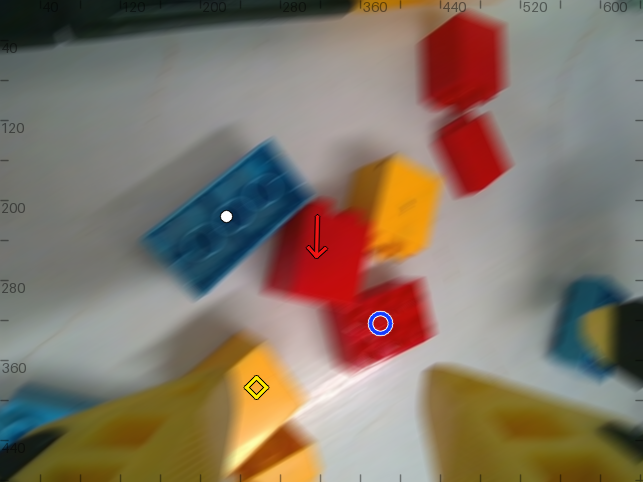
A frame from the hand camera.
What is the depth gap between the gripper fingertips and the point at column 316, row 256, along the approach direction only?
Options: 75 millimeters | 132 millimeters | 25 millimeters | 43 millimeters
75 millimeters

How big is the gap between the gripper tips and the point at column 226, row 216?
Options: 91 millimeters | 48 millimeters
91 millimeters

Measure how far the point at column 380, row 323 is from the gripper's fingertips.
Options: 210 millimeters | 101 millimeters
101 millimeters

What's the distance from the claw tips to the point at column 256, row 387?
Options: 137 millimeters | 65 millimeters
65 millimeters

